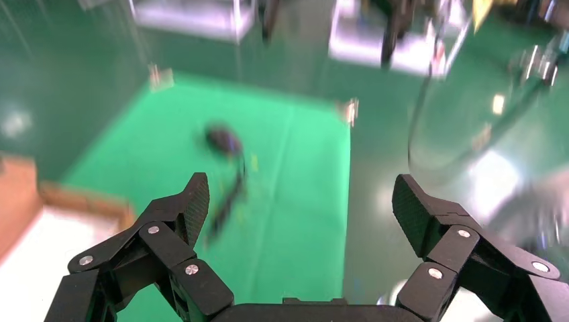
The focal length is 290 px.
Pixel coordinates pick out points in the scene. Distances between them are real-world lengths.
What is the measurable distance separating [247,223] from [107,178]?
1.052 feet

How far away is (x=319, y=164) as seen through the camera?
27.86 inches

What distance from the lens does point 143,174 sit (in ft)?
2.10

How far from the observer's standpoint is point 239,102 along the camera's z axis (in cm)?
84.5

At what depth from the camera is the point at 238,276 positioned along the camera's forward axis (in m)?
0.51

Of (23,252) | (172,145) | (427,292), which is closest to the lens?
(427,292)

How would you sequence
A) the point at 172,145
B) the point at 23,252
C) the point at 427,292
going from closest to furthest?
the point at 427,292 < the point at 23,252 < the point at 172,145

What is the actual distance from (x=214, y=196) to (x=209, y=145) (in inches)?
6.21

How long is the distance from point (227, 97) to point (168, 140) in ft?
0.75

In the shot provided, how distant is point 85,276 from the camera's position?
0.278 ft

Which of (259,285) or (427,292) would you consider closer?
(427,292)

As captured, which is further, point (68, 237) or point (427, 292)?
point (68, 237)

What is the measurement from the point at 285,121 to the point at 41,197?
562 mm

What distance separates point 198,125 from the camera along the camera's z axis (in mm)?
763

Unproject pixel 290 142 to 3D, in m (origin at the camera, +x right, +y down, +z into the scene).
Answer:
(0.013, -0.056, 0.750)

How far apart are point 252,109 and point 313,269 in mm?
479

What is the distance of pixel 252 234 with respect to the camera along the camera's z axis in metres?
0.56

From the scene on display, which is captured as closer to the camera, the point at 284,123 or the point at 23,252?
the point at 23,252

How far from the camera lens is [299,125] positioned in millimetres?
801

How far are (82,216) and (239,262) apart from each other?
316mm

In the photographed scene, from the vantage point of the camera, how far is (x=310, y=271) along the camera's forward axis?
1.727ft

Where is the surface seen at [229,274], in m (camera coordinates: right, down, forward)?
(-0.097, 0.191, 0.508)

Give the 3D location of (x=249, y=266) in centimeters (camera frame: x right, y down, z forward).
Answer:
(-6.3, 18.3, 52.2)
